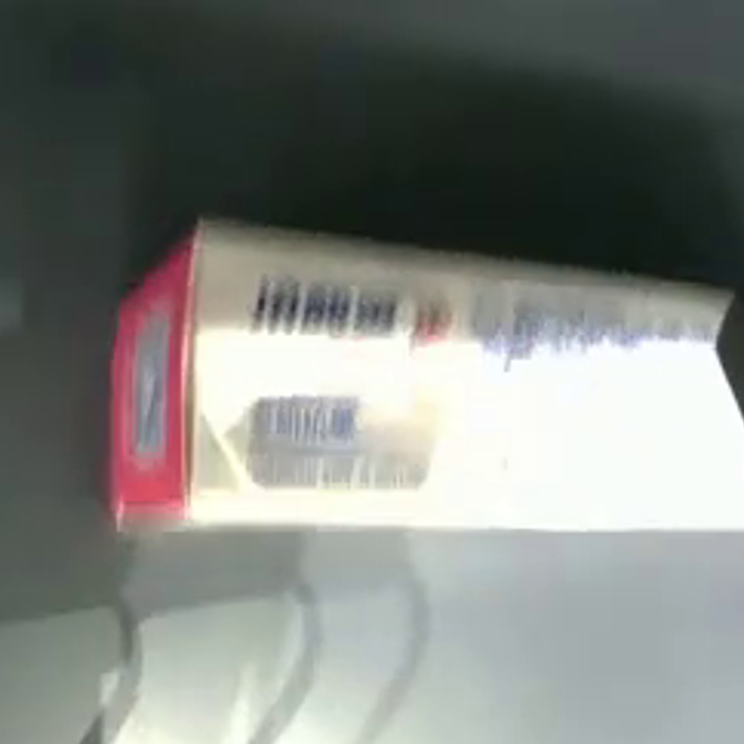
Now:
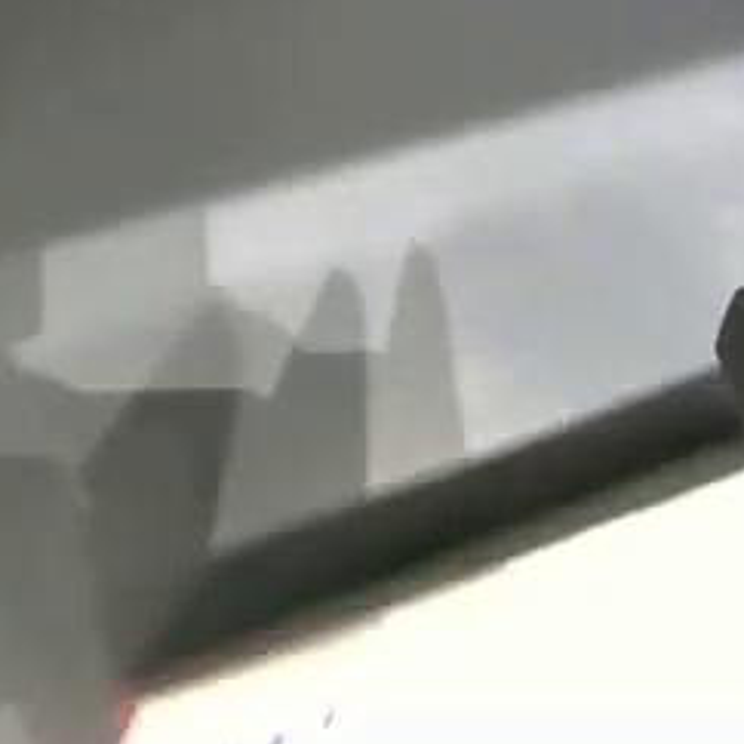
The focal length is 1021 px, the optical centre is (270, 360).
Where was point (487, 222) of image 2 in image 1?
hidden
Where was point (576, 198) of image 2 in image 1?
hidden
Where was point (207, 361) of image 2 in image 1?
hidden
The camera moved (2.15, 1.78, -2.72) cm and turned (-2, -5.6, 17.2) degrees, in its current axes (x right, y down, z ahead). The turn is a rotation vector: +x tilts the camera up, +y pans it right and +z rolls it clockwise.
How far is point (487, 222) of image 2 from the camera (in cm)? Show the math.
In image 1: hidden, so can't triangulate
Depth by eye: about 26.1 cm
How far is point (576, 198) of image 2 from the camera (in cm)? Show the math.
In image 1: hidden, so can't triangulate
Depth by eye: about 26.6 cm
